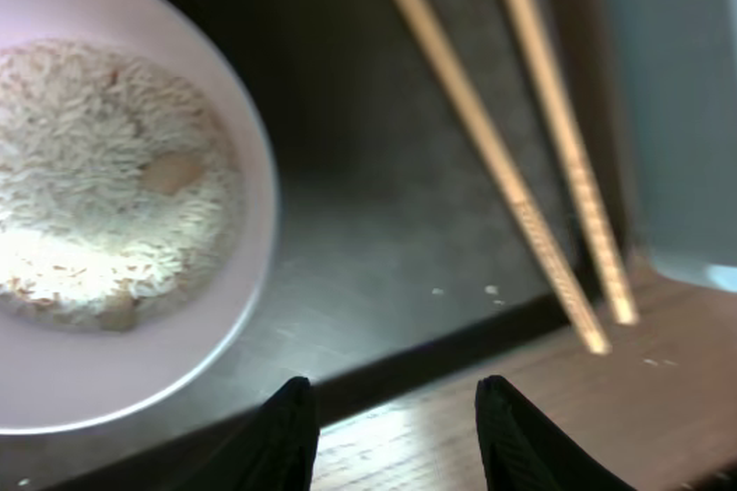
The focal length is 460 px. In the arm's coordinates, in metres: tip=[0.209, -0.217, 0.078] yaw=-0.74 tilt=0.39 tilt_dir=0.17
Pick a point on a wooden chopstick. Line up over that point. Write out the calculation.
Wooden chopstick: pixel (498, 162)
Where the gripper would land: (335, 294)
Gap right in the image: about 0.060 m
Gap up in the image: about 0.052 m
Image right, in the arm's axes = (cos(yaw), sin(yaw)) = (cos(-0.74), sin(-0.74)) = (0.738, -0.674)
Image up, in the arm's axes = (-sin(yaw), cos(yaw)) = (0.674, 0.738)
Move = gap right * image right + gap up * image up = 0.060 * (0.738, -0.674) + 0.052 * (0.674, 0.738) = (0.079, -0.002) m
Goal = tip + move = (0.209, -0.217) + (0.079, -0.002) = (0.288, -0.219) m
Distance to move = sqrt(0.079^2 + (-0.002)^2) = 0.079 m
Lined up to begin with (within 0.02 m)? 0.079 >= 0.02, so no
